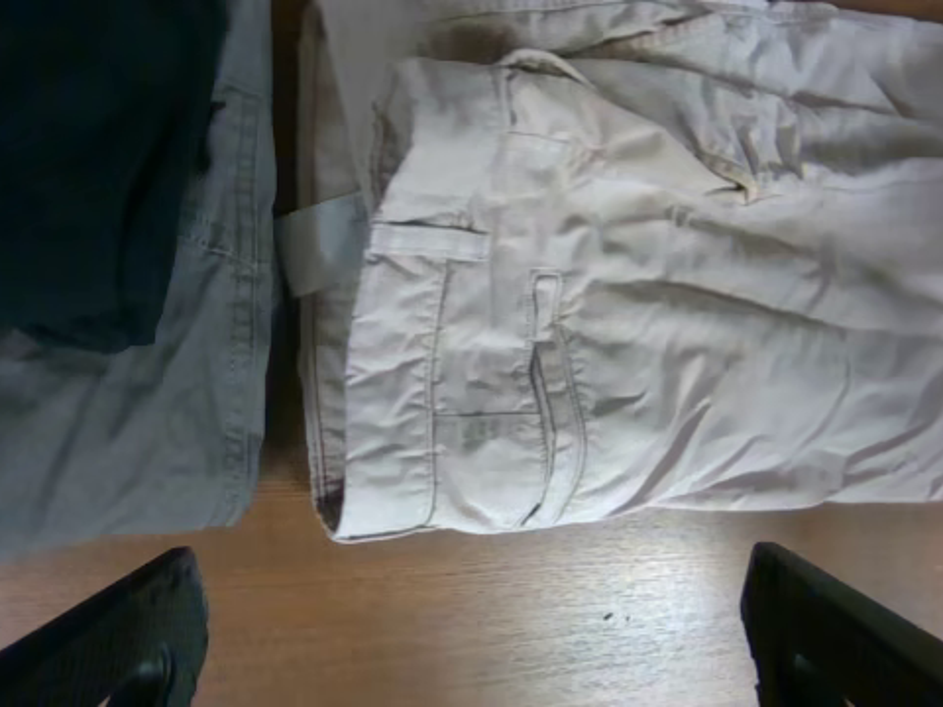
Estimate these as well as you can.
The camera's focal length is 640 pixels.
gripper too close to the dark garment at (30, 107). which way should it move sideways, left or right? right
is the robot's hand on the left or right of the grey garment at (34, 448) in this shot? right
Vertical direction only, in the image: which way is the dark garment at (30, 107) from the grey garment at (34, 448), up or down? up
